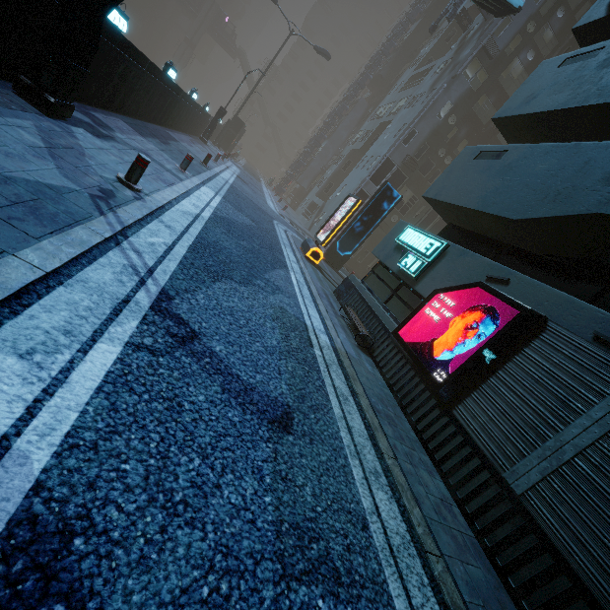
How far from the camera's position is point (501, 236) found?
27.5 ft

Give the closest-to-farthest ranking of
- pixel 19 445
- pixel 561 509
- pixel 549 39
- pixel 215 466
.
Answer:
pixel 19 445 < pixel 215 466 < pixel 561 509 < pixel 549 39

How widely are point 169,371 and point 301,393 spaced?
1885mm

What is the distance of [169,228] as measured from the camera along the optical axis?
18.5 ft

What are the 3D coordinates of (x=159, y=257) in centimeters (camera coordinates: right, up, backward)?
(-206, 67, -447)

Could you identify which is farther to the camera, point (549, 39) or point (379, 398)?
point (549, 39)

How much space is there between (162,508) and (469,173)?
10608 mm

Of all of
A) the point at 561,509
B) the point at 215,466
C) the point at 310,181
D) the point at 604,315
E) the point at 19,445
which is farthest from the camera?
the point at 310,181

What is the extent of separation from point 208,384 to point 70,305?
1358 mm

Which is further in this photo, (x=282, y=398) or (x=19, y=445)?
(x=282, y=398)

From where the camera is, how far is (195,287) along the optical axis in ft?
14.9

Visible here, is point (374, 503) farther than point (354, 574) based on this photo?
Yes

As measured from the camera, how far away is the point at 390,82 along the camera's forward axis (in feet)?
120

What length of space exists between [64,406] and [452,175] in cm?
1110

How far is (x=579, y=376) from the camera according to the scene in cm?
437

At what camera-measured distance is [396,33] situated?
116 ft

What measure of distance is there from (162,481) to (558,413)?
499cm

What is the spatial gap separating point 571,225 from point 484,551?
233 inches

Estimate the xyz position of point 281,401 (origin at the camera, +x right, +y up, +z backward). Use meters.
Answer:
(-0.28, -1.15, -3.73)

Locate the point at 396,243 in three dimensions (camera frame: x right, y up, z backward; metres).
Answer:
(2.99, 1.99, -10.31)

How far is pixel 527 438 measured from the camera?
4452mm

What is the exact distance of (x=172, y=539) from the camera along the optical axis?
1.82 metres

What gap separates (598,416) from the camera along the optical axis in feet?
13.1
